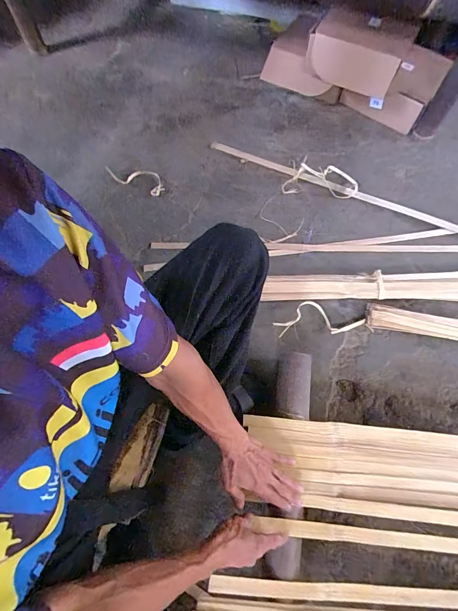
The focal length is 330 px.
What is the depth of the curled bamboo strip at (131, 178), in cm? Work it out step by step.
Endpoints: (105, 167), (165, 189)
True span ≈ 18.6 cm
Span in the image = √((165 − 105)² + (189 − 167)²) = 64 px
Distance from the camera = focal length × true span ÷ span in the image = 330 × 18.6 ÷ 64 = 95.9 cm
